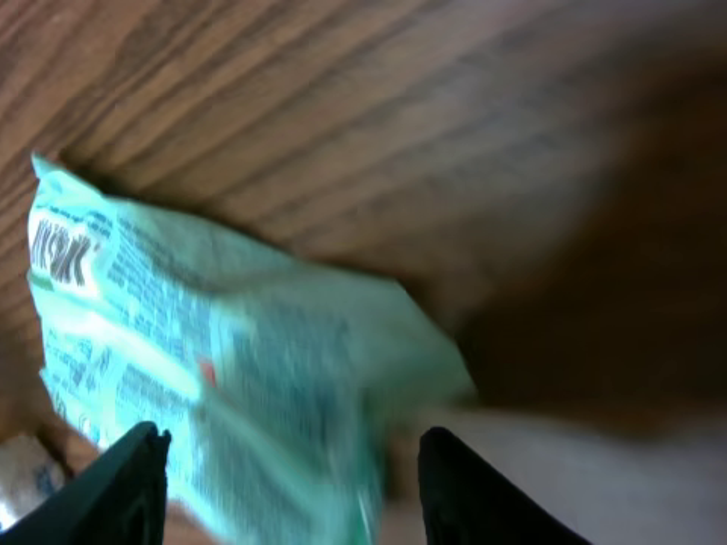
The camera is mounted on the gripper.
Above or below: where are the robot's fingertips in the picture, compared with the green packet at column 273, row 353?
Below.
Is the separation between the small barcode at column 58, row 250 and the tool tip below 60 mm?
No.
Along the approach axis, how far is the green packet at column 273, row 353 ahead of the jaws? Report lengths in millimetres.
Around 21 mm.
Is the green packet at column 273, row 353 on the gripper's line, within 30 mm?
Yes.
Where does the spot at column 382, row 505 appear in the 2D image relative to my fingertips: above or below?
Below.
